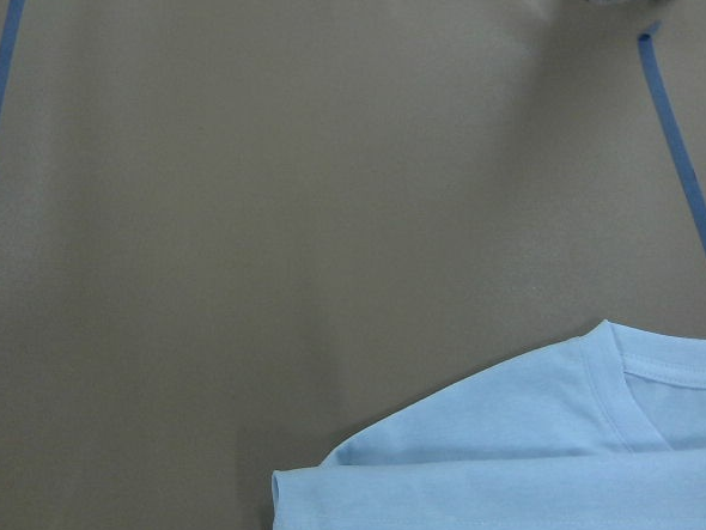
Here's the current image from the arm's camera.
Prompt: In this picture, how far from the camera is the spot at (677,366)?
Response: The depth of the spot at (677,366) is 27.5 centimetres.

Prompt: How far back from the lens is the spot at (370,400)?
Response: Seen from the camera, the spot at (370,400) lies at a depth of 26.6 centimetres.

Prompt: How do the spot at (426,0) and the spot at (655,259) compare, which is closer to the camera?
Response: Depth-wise, of the spot at (426,0) and the spot at (655,259), the nearer is the spot at (655,259).

Prompt: Depth estimate for the spot at (358,339), please.
Response: The spot at (358,339) lies at roughly 27.7 centimetres from the camera.

